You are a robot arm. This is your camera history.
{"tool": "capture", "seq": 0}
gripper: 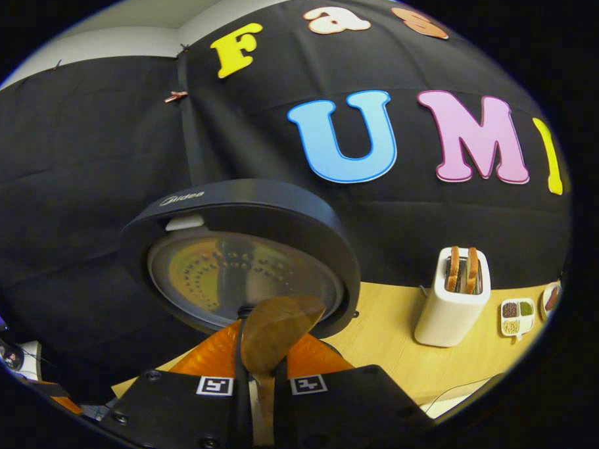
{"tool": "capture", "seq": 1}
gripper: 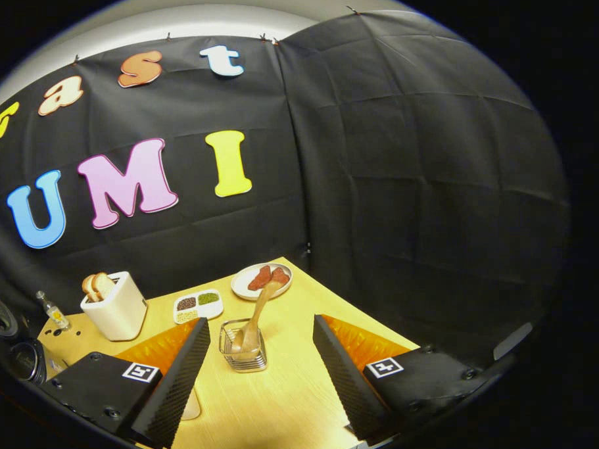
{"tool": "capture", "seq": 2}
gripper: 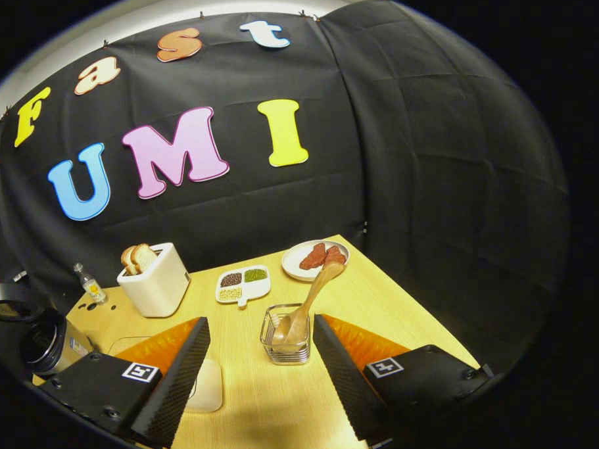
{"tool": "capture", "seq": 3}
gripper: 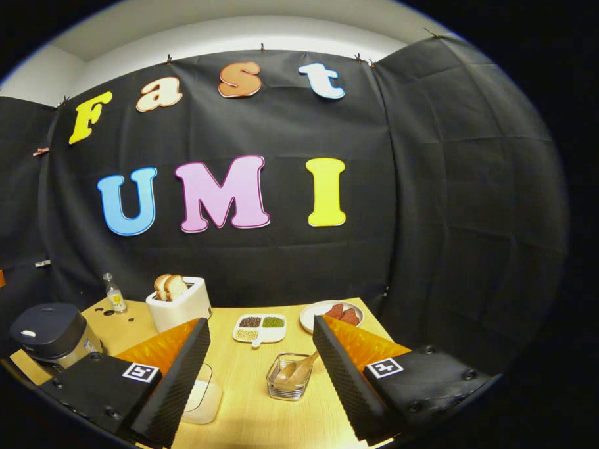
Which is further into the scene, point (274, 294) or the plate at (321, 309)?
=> Point (274, 294)
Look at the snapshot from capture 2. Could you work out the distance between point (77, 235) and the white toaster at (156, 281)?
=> About 22.4 inches
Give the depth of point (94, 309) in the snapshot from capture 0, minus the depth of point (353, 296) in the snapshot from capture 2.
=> 3.4 inches
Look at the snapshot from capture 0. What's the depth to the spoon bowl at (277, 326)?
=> About 3.4 inches
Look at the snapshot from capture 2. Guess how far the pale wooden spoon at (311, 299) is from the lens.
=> About 12.5 inches
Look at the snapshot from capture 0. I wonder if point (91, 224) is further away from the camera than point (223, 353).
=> Yep
